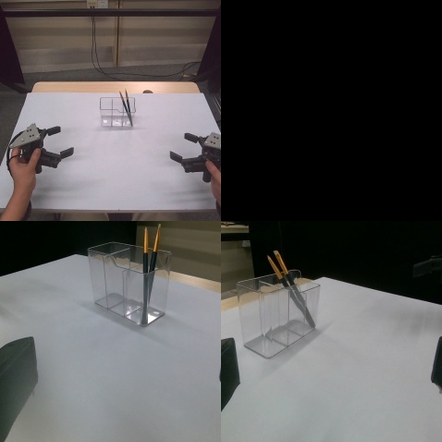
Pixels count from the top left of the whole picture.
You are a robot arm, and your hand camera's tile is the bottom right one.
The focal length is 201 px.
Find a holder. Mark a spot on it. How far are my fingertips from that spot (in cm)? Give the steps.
Where the fingertips would meet: at (332, 344), depth ~ 11.4 cm
Holder: at (278, 315), depth ~ 27.3 cm
Ahead = object depth - fingertip depth = 27.3 - 11.4 = 15.9 cm
Right of the fingertips ~ -6.0 cm
Down from the fingertips ~ -3.0 cm
Distance = sqrt(ahead**2 + right**2 + down**2) = sqrt(15.9**2 + (-6.0)**2 + (-3.0)**2) = 17.3 cm
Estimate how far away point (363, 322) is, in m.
0.42
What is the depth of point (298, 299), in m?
0.30
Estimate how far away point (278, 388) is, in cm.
24.4
